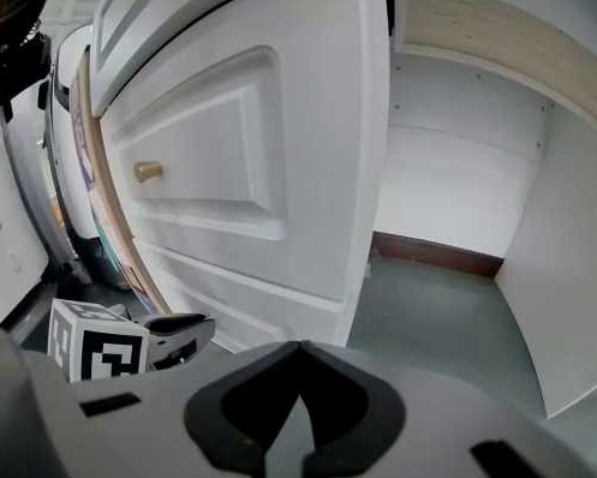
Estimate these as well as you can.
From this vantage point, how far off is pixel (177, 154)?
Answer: Maybe 14 cm.
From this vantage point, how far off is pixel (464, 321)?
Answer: Maybe 40 cm.
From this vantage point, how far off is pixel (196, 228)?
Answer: Maybe 17 cm.
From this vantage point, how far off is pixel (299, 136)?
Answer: Maybe 9 cm.
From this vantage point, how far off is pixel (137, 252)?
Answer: Maybe 30 cm.
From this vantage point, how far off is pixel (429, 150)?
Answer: Maybe 49 cm.
